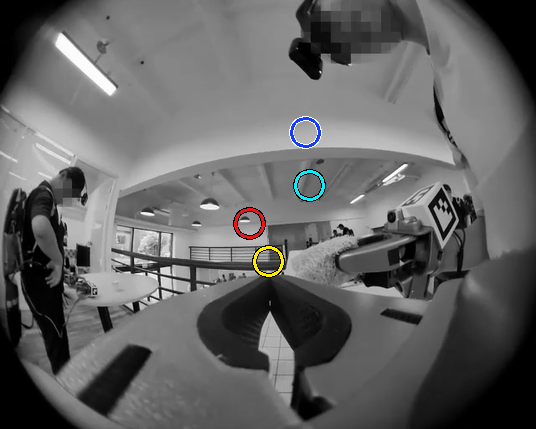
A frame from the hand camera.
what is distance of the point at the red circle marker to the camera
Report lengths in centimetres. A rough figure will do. approximately 724cm
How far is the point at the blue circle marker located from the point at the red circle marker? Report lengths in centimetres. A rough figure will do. approximately 630cm
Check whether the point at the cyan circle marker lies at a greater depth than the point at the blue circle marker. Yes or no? yes
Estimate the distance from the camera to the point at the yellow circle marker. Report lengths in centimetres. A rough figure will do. approximately 117cm
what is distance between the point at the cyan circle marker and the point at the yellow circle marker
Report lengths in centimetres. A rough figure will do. approximately 499cm
